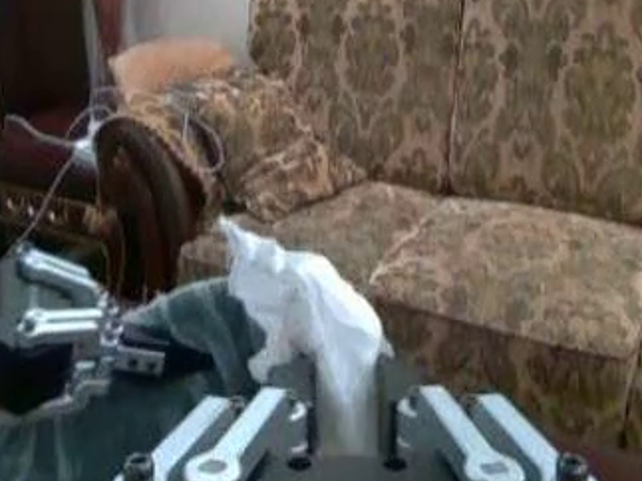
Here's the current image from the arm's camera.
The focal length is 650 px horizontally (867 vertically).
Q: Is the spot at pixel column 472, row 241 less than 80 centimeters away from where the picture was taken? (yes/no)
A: no
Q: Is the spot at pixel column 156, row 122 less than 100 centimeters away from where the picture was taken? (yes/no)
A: no
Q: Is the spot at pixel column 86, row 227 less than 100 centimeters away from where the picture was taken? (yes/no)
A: no
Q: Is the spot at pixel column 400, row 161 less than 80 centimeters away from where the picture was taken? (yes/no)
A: no
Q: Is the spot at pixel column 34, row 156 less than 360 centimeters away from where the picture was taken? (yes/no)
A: yes
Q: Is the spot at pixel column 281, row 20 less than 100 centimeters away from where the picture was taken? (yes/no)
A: no
